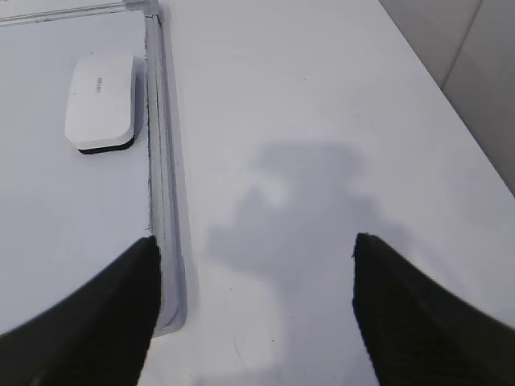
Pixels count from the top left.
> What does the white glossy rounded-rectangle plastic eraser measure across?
About 6.6 cm
